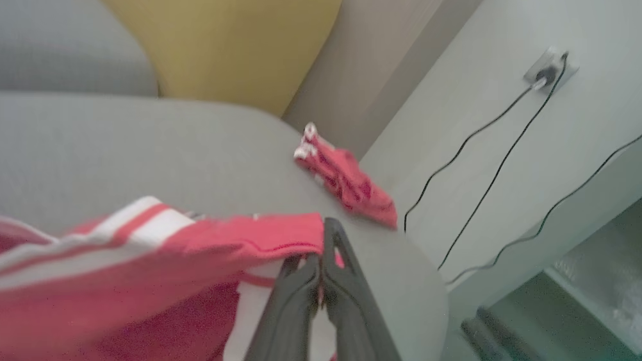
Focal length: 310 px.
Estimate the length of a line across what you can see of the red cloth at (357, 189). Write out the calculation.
Physical size ≈ 20.8 cm
Opposite edges: (302, 138), (396, 225)
Size in pixels = √((396 - 302)² + (225 - 138)²) = 128 px
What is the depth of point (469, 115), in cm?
89.3
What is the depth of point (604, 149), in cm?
74.5
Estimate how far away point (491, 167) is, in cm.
89.2
